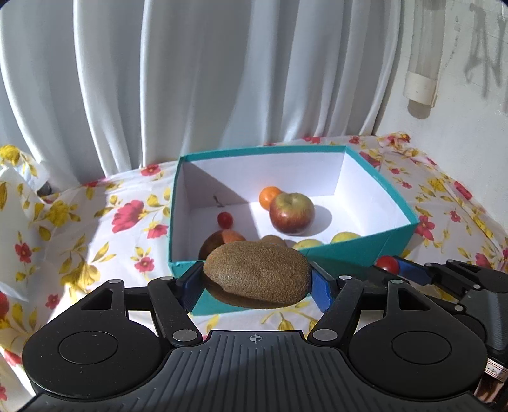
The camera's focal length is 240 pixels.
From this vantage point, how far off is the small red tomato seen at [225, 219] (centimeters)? 37.4
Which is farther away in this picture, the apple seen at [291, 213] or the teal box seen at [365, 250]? apple
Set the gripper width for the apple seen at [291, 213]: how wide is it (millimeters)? 68
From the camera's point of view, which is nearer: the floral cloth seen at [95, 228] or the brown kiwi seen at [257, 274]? brown kiwi
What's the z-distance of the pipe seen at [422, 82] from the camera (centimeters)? 44.4
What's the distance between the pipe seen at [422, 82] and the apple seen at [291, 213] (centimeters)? 53.5
